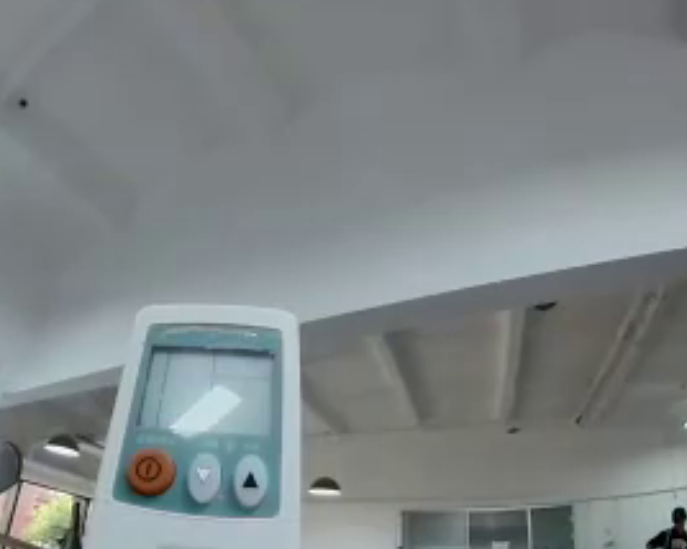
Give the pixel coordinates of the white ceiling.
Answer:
[383, 24]

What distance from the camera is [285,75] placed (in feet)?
8.205

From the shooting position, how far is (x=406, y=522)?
20.196 ft

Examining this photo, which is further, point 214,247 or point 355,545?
point 355,545

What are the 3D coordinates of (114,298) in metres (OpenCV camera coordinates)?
(-1.559, 0.113, 2.383)

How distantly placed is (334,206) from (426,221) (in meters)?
0.496

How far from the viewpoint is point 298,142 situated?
2.553m

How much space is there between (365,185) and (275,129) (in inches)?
37.93

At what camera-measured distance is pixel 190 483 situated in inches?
3.05

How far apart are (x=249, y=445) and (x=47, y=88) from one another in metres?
3.090

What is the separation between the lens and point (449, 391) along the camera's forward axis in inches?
226.00

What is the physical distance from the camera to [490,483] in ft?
19.554

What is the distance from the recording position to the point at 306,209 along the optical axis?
7.158 ft

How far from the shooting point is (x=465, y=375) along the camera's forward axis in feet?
17.699

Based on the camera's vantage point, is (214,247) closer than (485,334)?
Yes

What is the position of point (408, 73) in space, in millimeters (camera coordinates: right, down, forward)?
(461, -1251, 2556)

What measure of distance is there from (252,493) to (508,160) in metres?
2.091

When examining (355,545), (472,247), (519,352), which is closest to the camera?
(472,247)
